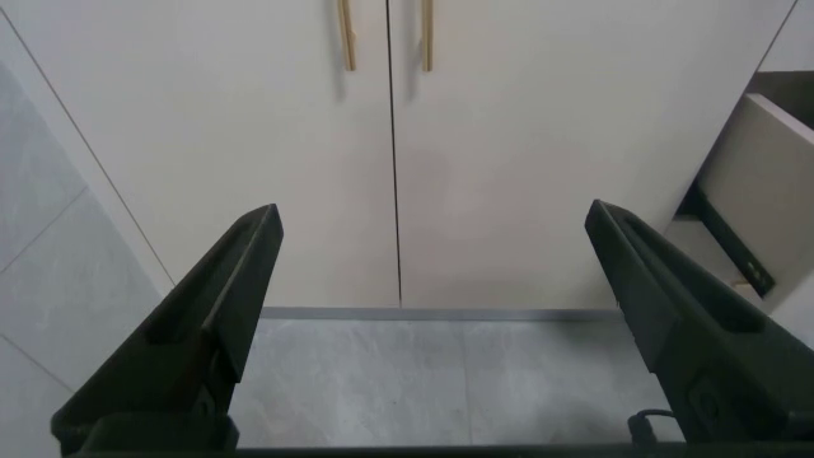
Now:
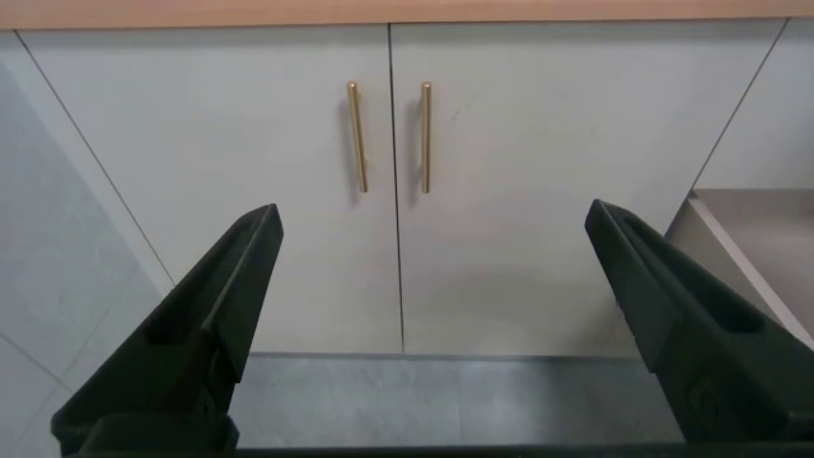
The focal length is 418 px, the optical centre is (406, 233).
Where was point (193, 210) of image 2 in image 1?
[146, 107]
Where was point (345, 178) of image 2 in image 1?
[327, 57]
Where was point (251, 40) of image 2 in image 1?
out of view
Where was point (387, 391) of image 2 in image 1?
[383, 354]
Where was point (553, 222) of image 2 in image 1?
[581, 122]
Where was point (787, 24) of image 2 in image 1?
out of view
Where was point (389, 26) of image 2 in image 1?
out of view
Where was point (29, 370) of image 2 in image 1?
out of view
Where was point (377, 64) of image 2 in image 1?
out of view
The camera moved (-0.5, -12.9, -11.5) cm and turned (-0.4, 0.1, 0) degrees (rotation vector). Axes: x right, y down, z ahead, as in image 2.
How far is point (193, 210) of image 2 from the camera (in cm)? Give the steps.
In image 1: (146, 107)
Lens distortion: small
Corrected for the turn = (146, 107) rotated by (0.4, -0.1, 0) degrees = (144, 104)
Shift in y = 104 - 210 = -106 px
Pixels from centre = 104 - 233 = -129 px
Depth = (focal length * move down - pixels from centre * move ahead) / shift = (418 * (-12.9) - (-129) * (-11.5)) / (-106) = (-5392.2 - 1483.5) / (-106) = -6875.7 / (-106) = 64.9 cm
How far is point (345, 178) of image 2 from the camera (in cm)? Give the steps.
In image 1: (327, 57)
Lens distortion: small
Corrected for the turn = (327, 57) rotated by (0.4, -0.1, 0) degrees = (326, 53)
Shift in y = 53 - 178 = -125 px
Pixels from centre = 53 - 233 = -180 px
Depth = (focal length * move down - pixels from centre * move ahead) / shift = (418 * (-12.9) - (-180) * (-11.5)) / (-125) = (-5392.2 - 2070) / (-125) = -7462.2 / (-125) = 59.7 cm
